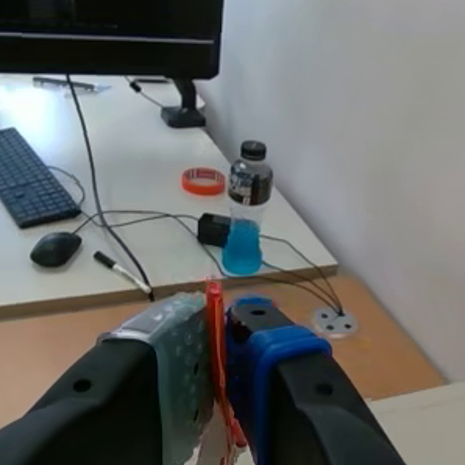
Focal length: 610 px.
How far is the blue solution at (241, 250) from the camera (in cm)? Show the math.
Real size ≈ 9.6 cm
Endpoints: (241, 219), (241, 275)
Size in pixels = 275 - 219 = 56 px
Distance = focal length * real size / size in pixels = 610 * 9.6 / 56 = 104.6 cm
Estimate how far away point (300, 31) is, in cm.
116.9
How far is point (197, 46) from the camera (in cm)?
129.2
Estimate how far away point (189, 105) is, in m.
1.580
